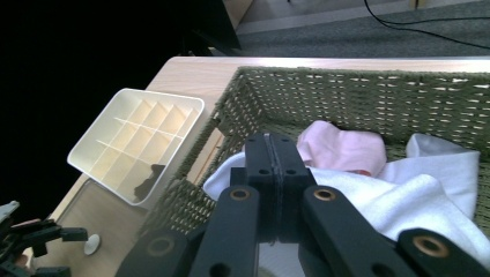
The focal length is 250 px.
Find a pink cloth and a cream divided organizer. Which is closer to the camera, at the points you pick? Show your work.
Pink cloth: at (335, 149), depth ~ 32.2 cm
Cream divided organizer: at (128, 151), depth ~ 49.3 cm
Depths: 32.2 < 49.3
Closer to the camera: pink cloth
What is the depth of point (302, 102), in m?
0.354
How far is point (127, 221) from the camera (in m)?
0.451
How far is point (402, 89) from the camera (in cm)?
24.9
